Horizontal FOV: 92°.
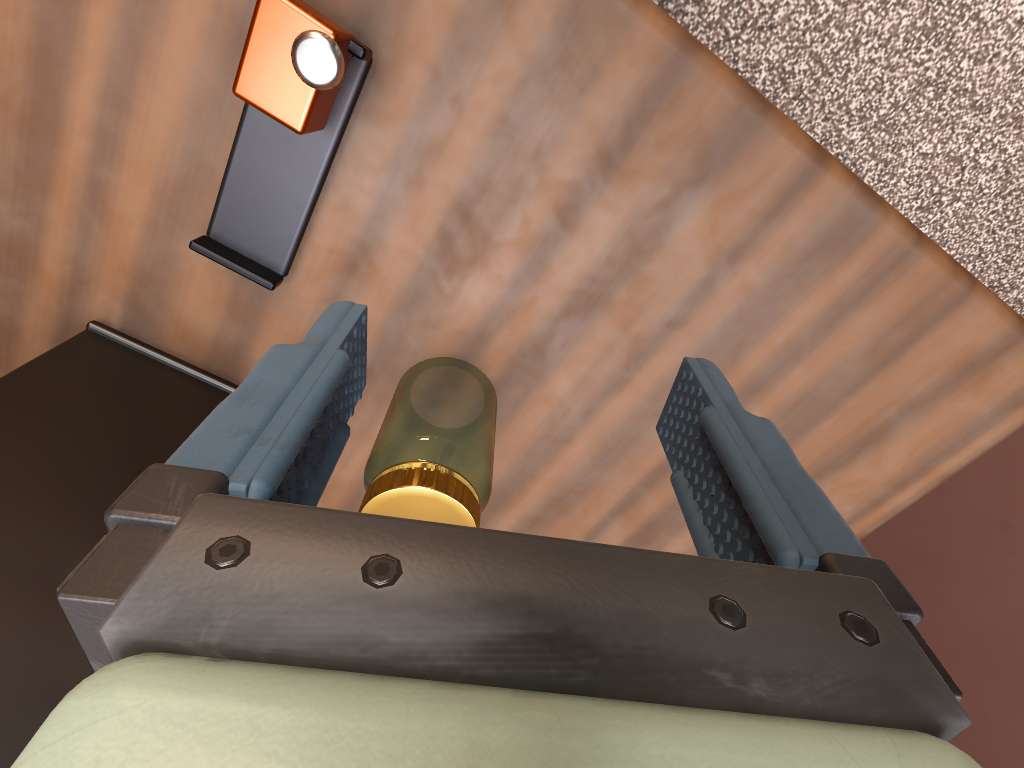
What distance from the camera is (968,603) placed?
1169 millimetres

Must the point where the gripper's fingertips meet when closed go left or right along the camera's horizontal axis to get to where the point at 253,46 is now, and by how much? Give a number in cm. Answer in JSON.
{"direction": "left", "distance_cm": 12.1}

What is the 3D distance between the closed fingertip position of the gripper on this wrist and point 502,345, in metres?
0.200

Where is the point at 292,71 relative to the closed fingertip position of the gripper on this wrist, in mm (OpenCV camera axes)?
(-105, -141, 76)

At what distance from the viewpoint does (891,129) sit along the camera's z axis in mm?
1033

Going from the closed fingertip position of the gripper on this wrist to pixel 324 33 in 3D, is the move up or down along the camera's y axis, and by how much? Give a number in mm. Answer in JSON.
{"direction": "up", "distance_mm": 145}

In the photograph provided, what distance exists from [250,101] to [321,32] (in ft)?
0.176

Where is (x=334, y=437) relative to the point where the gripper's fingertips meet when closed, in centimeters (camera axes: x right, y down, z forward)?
(-4.8, 1.8, -2.8)

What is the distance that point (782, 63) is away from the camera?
0.975 m

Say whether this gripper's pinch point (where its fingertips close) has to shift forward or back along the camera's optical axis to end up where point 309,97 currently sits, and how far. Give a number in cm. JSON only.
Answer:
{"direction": "forward", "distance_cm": 8.2}

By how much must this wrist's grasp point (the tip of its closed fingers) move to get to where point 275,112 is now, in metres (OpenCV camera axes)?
(-0.117, -0.127, 0.085)

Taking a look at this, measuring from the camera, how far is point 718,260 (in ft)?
1.048

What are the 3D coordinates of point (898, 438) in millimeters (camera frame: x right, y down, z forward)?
(306, 43, 392)

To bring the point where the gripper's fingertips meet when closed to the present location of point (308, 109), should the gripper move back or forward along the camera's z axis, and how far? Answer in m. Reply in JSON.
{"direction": "forward", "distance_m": 0.085}

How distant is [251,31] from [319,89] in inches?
1.65

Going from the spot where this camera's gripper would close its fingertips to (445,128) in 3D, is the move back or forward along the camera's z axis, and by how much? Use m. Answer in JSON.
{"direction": "forward", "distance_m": 0.128}

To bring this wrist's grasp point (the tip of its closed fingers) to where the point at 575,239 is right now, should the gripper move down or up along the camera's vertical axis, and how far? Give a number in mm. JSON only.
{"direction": "up", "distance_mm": 87}

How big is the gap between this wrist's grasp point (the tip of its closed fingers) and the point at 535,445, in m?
0.251

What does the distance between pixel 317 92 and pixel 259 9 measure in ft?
0.120

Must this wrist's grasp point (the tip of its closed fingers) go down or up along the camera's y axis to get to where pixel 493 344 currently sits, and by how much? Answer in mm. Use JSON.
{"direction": "up", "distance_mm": 24}
